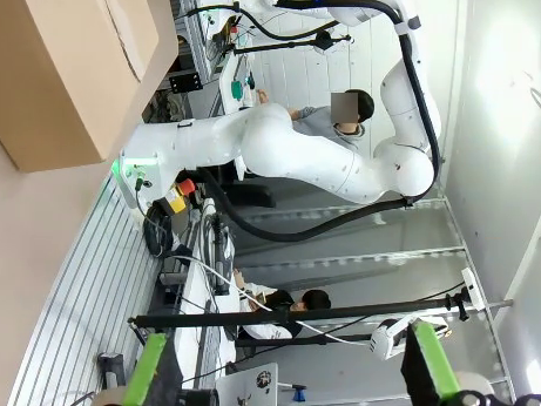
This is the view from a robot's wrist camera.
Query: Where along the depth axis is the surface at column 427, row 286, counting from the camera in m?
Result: 3.32
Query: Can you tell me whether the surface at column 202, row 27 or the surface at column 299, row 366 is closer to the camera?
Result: surface at column 202, row 27
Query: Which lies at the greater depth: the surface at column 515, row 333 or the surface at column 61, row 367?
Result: surface at column 515, row 333
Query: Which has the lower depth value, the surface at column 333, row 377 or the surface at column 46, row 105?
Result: surface at column 46, row 105
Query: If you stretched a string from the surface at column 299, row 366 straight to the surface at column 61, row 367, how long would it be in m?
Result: 2.32
